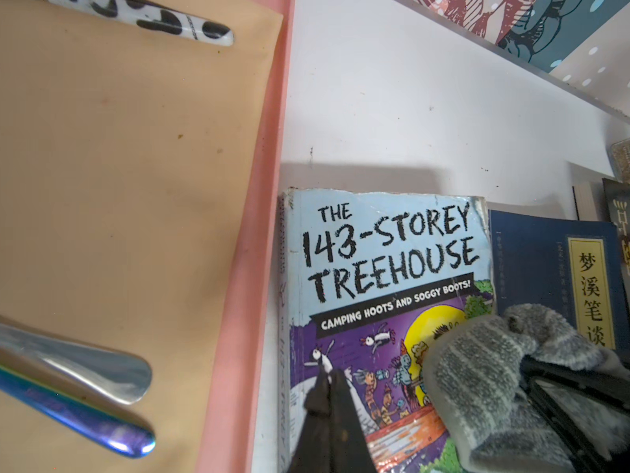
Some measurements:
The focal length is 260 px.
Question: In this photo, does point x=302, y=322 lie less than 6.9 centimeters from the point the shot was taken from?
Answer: No.

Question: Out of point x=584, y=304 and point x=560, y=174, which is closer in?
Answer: Point x=584, y=304.

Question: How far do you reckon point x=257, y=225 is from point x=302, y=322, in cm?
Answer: Approx. 5.5 centimeters.

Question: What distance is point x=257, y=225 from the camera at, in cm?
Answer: Approx. 14.9 centimeters.

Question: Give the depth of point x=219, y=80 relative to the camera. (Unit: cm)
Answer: Approx. 15.2 centimeters.

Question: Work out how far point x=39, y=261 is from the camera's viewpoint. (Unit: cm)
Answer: Approx. 11.8 centimeters.

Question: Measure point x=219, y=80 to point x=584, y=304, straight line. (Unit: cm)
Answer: Approx. 33.6 centimeters.

